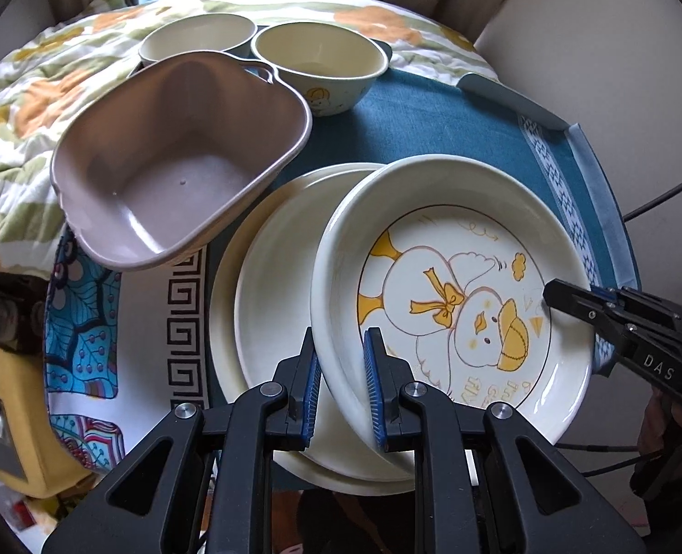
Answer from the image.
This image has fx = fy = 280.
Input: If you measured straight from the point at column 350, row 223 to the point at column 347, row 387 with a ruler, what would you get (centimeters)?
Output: 6.9 cm
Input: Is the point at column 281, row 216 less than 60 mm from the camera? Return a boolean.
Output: false
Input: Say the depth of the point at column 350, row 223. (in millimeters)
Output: 123 mm
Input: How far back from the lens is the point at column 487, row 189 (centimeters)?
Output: 15.3 cm
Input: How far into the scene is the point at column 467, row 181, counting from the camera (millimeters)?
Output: 150 mm
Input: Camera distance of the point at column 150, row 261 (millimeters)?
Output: 96 mm
